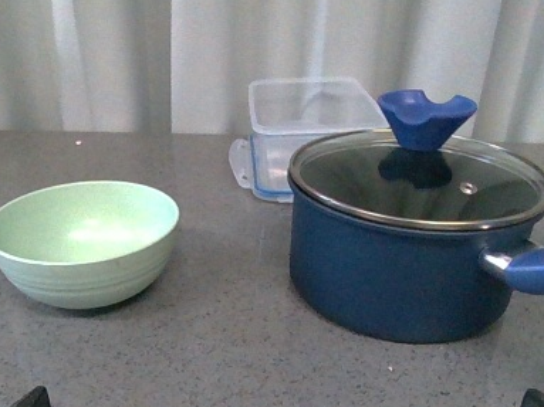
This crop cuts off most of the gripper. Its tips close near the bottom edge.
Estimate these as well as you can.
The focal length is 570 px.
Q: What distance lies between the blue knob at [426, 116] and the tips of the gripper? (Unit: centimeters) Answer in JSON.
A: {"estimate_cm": 28.8}
